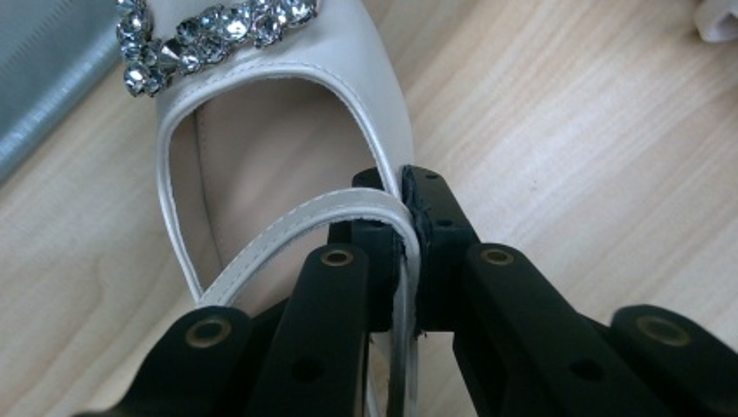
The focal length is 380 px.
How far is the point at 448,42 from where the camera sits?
0.152 m

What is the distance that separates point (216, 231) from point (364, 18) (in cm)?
10.0

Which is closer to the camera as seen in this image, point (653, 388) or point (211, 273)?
point (653, 388)

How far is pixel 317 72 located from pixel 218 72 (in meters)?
0.028

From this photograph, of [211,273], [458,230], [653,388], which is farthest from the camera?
[211,273]

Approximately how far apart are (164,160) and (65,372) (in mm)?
114

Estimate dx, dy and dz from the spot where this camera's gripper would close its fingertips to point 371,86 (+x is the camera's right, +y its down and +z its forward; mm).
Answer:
(-4, -31, 1)

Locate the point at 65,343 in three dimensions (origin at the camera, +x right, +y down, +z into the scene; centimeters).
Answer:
(-12.7, 5.6, 15.6)

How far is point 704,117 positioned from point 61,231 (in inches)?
10.63

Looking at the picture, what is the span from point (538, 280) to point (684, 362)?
23mm

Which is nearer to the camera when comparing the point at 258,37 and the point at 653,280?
the point at 258,37

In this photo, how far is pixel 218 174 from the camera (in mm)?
154

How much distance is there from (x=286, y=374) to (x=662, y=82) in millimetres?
184

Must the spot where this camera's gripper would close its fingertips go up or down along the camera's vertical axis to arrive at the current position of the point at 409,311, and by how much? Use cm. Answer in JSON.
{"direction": "down", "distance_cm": 2.9}

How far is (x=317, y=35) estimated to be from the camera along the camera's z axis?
103 mm

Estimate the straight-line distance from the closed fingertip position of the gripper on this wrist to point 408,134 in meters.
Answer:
0.046

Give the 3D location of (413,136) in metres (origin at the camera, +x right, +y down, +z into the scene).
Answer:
(0.018, -0.030, 0.154)

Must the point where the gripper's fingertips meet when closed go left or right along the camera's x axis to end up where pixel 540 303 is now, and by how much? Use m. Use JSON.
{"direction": "right", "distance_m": 0.025}

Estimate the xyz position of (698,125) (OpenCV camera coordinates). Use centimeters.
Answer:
(13.7, -3.5, 15.6)

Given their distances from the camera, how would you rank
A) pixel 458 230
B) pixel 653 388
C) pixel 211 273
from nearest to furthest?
pixel 653 388
pixel 458 230
pixel 211 273

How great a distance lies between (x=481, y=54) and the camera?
0.153m

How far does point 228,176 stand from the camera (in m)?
0.154

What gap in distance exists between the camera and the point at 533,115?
0.155 metres

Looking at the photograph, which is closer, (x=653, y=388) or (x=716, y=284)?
(x=653, y=388)

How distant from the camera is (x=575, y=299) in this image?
6.29 inches

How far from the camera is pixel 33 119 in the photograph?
0.147m

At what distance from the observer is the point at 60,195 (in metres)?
0.153
